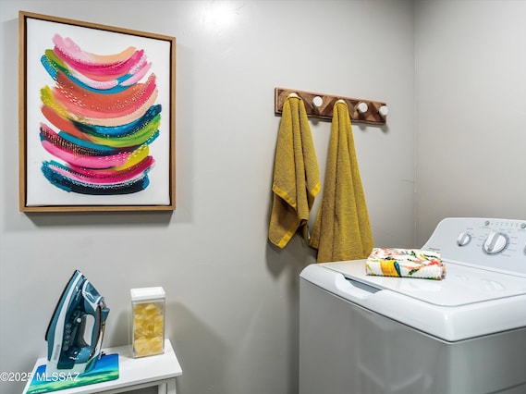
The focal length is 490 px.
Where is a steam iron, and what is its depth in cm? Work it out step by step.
Pixel: (75, 328)
Edges: (67, 372), (86, 278)
Apparent span = √((86 − 67)² + (372 − 278)²) = 96 px
Real span ≈ 23.5 cm
Distance = focal length × real span / apparent span = 490 × 23.5 / 96 = 119.9 cm
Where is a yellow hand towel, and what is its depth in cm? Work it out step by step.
Pixel: (341, 200)
Edges: (341, 102), (341, 259)
Apparent span = 259 − 102 = 157 px
Real span ≈ 51.9 cm
Distance = focal length × real span / apparent span = 490 × 51.9 / 157 = 162.0 cm
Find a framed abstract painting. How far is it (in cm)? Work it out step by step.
Pixel: (95, 116)
Edges: (77, 20), (110, 209)
Apparent span = √((110 − 77)² + (209 − 20)²) = 192 px
Real span ≈ 53.0 cm
Distance = focal length × real span / apparent span = 490 × 53.0 / 192 = 135.3 cm
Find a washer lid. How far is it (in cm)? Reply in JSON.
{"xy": [449, 286], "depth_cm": 107.4}
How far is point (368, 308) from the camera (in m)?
1.070
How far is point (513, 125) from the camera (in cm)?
145.7
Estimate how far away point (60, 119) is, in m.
1.314
